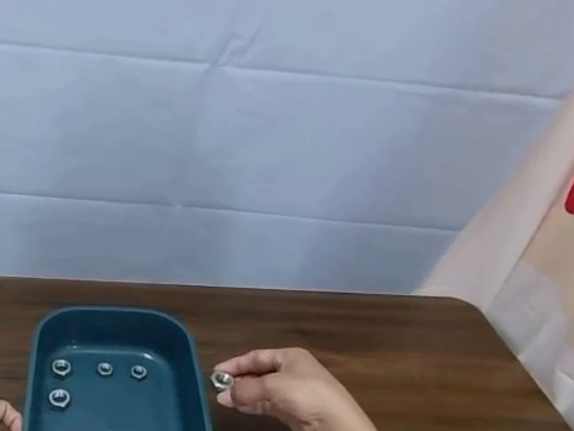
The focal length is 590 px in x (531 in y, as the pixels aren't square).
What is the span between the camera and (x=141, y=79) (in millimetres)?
565

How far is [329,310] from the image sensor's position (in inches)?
33.27

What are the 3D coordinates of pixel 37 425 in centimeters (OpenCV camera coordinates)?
(-23.5, 23.1, 53.5)

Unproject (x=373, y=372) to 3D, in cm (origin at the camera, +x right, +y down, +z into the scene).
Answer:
(9.1, 19.6, 72.9)

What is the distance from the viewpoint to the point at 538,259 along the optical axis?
817 millimetres

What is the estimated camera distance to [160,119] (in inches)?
23.70

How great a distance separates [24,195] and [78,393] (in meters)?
0.252

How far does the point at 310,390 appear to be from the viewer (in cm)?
50.1

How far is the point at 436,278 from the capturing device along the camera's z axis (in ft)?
2.853

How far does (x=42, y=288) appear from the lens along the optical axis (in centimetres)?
72.5

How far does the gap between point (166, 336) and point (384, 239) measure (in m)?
0.310

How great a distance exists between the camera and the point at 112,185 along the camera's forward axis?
2.117 feet

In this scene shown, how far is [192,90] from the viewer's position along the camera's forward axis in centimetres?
58.7

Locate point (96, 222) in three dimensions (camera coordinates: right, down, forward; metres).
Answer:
(-0.218, 0.008, 0.675)

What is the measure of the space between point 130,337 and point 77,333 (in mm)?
60
